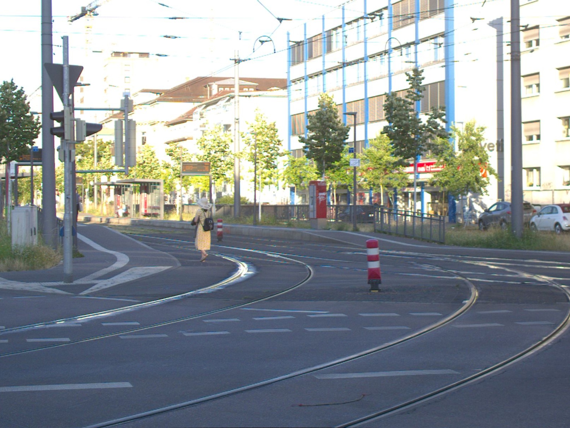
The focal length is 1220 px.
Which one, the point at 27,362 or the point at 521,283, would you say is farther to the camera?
the point at 521,283

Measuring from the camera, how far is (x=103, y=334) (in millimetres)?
13684

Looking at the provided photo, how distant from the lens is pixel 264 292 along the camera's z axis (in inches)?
771

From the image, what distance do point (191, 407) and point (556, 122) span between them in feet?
211

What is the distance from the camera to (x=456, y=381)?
1022 centimetres

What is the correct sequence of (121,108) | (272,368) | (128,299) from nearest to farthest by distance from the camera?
(272,368), (128,299), (121,108)

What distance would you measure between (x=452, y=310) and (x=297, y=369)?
18.5ft

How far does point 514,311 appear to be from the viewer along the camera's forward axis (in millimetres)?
15935

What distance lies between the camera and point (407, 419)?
8418mm

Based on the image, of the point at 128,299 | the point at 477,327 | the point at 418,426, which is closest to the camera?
the point at 418,426

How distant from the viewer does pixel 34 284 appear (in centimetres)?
2172

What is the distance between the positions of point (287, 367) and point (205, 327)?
3.54 m

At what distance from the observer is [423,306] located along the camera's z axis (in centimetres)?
1669

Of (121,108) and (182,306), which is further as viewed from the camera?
(121,108)

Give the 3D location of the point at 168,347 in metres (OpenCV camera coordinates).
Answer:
(-1.20, 1.36, 12.55)

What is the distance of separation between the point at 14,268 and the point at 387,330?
14.3m

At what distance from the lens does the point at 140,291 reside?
784 inches

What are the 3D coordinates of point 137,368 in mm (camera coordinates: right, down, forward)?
(-1315, 1371, 10884)

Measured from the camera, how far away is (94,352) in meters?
12.2

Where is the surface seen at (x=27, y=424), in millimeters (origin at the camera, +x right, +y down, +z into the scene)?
(-1784, 1448, 8421)

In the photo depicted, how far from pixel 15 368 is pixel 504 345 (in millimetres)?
4918

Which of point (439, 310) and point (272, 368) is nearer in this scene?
point (272, 368)

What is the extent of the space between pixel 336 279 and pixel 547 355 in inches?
426
